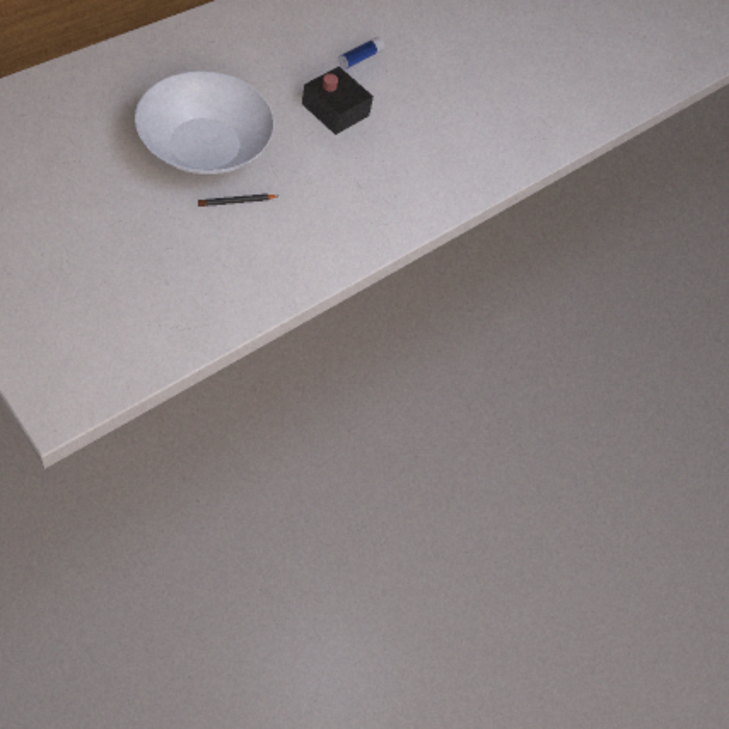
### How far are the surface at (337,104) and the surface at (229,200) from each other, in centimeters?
20 centimeters

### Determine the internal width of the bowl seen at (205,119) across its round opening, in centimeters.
17 centimeters

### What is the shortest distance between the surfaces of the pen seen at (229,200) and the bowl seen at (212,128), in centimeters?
3 centimeters

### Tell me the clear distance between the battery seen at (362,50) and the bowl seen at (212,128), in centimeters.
16 centimeters

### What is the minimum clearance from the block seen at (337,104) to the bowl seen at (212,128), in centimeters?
7 centimeters

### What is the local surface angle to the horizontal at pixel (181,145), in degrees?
1 deg

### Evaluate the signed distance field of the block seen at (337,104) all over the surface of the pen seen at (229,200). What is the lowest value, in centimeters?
14 centimeters

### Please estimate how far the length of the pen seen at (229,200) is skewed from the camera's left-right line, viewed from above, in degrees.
14 deg

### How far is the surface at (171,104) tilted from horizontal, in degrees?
43 deg

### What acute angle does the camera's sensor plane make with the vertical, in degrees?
58 deg

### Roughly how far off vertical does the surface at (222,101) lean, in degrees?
48 deg

